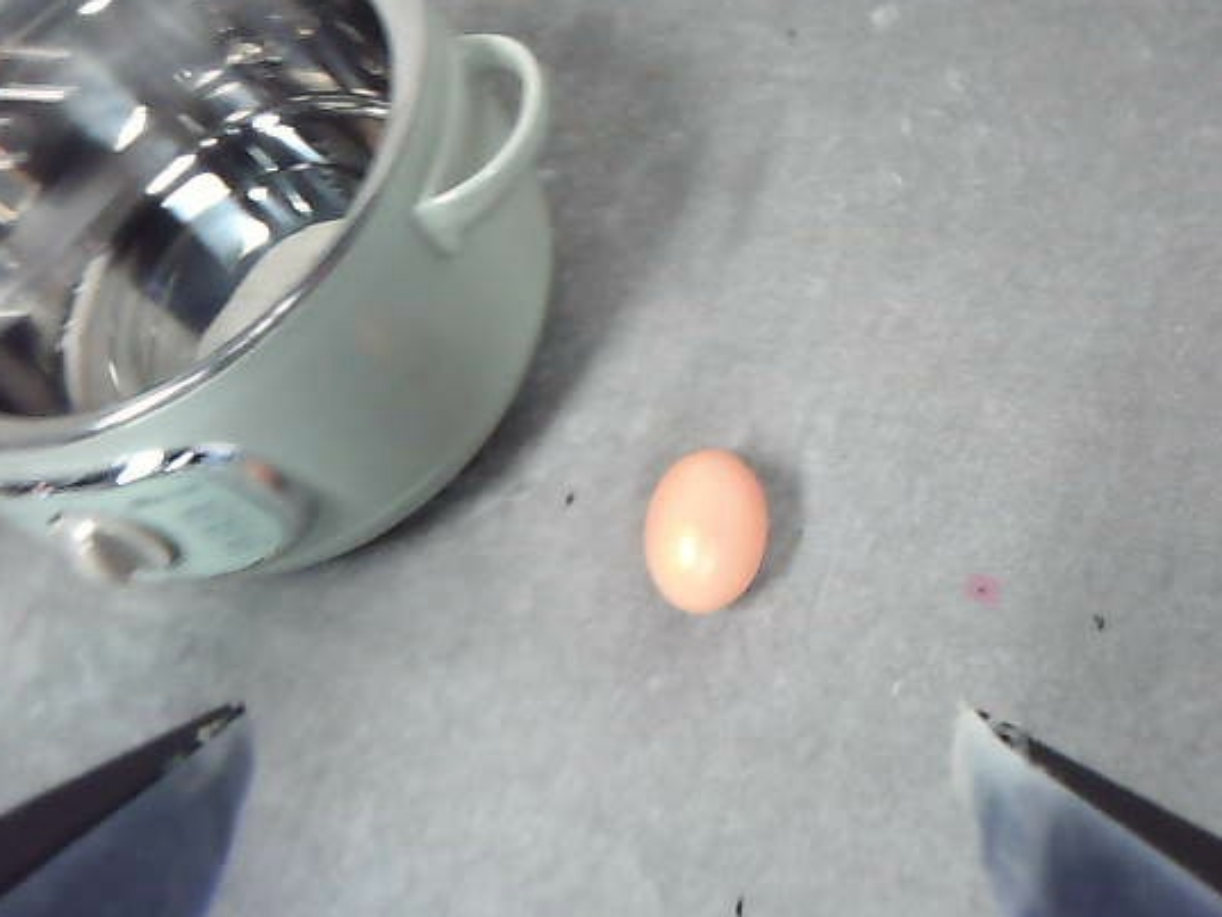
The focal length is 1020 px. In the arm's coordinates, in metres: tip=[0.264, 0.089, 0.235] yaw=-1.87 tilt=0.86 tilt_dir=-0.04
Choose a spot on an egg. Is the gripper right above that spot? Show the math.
Egg: at (706, 531)
Spot straight below the gripper: (815, 908)
Gap right in the image ≈ -0.024 m
Gap up in the image ≈ 0.116 m
Image right, in the arm's axes = (cos(yaw), sin(yaw)) = (cos(-1.87), sin(-1.87)) = (-0.295, -0.956)
Image up, in the arm's axes = (-sin(yaw), cos(yaw)) = (0.956, -0.295)
Move = gap right * image right + gap up * image up = -0.024 * (-0.295, -0.956) + 0.116 * (0.956, -0.295) = (0.118, -0.011) m
Target = tip + move = (0.264, 0.089) + (0.118, -0.011) = (0.382, 0.078) m
Length of the move = sqrt(0.118^2 + (-0.011)^2) = 0.119 m
Lined up (within 0.02 m)? 0.119 >= 0.02, so no
